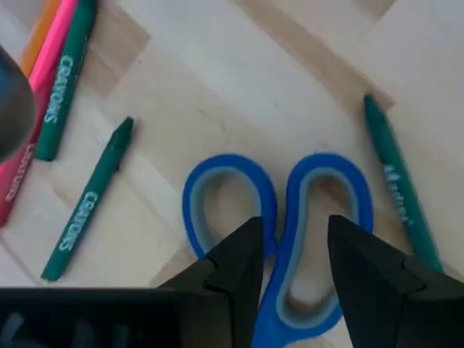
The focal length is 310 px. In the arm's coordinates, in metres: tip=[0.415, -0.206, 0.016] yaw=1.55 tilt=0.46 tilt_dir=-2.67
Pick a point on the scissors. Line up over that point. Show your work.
Scissors: pixel (282, 328)
Where the gripper would land: (300, 229)
Error right in the image: about -0.007 m
Error up in the image: about -0.039 m
Image right, in the arm's axes = (cos(yaw), sin(yaw)) = (cos(1.55), sin(1.55)) = (0.021, 1.000)
Image up, in the arm's axes = (-sin(yaw), cos(yaw)) = (-1.000, 0.021)
Move = error right * image right + error up * image up = -0.007 * (0.021, 1.000) + (-0.039) * (-1.000, 0.021) = (0.039, -0.008) m
New position = tip + move = (0.415, -0.206) + (0.039, -0.008) = (0.454, -0.214) m
Distance to move = sqrt(0.039^2 + (-0.008)^2) = 0.040 m
Already lined up (within 0.02 m)? 0.040 >= 0.02, so no
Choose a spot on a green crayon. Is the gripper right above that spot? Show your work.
Green crayon: pixel (108, 163)
Where the gripper would land: (300, 229)
Error right in the image: about -0.087 m
Error up in the image: about 0.026 m
Image right, in the arm's axes = (cos(yaw), sin(yaw)) = (cos(1.55), sin(1.55)) = (0.021, 1.000)
Image up, in the arm's axes = (-sin(yaw), cos(yaw)) = (-1.000, 0.021)
Move = error right * image right + error up * image up = -0.087 * (0.021, 1.000) + 0.026 * (-1.000, 0.021) = (-0.028, -0.086) m
New position = tip + move = (0.415, -0.206) + (-0.028, -0.086) = (0.387, -0.292) m
Distance to move = sqrt((-0.028)^2 + (-0.086)^2) = 0.090 m
Lined up (within 0.02 m)? 0.090 >= 0.02, so no
